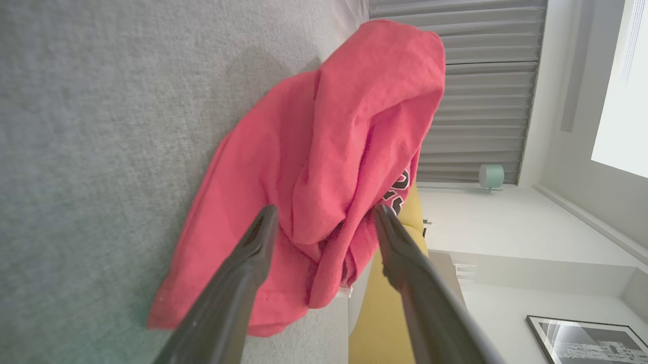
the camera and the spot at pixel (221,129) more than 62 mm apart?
yes
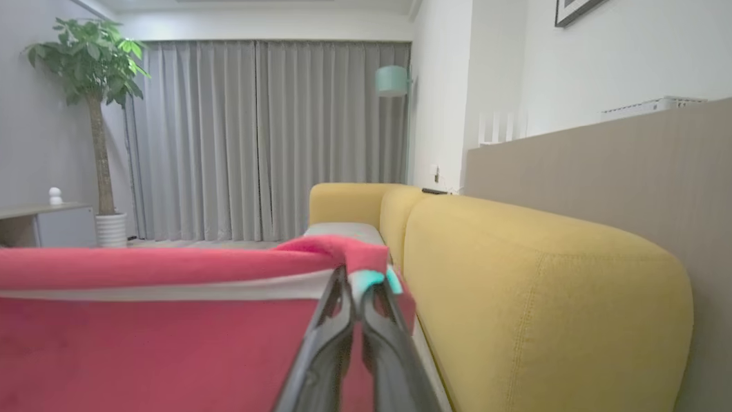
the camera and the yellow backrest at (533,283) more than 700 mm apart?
no
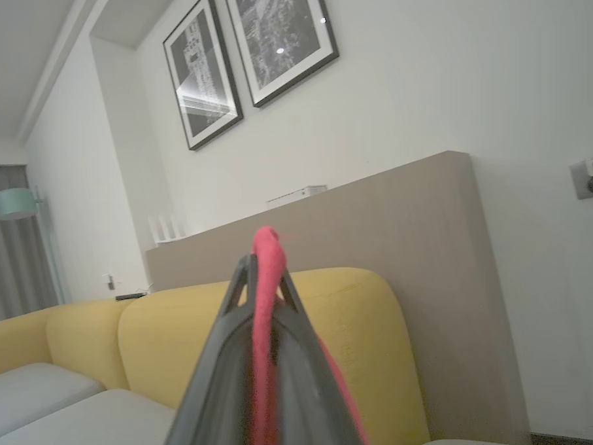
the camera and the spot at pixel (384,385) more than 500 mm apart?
yes
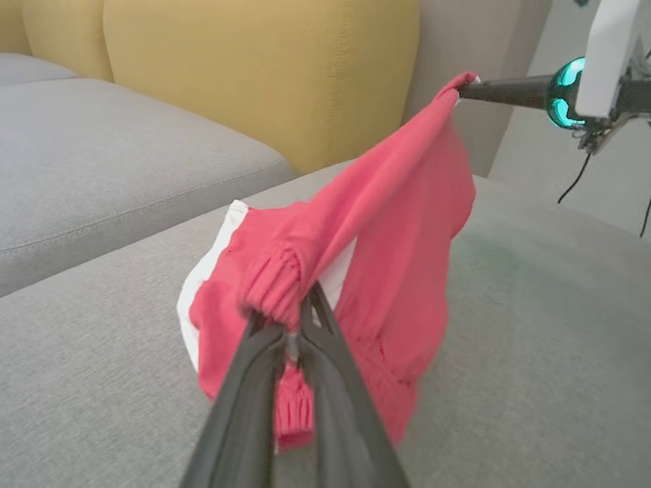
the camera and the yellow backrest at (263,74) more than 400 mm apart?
yes
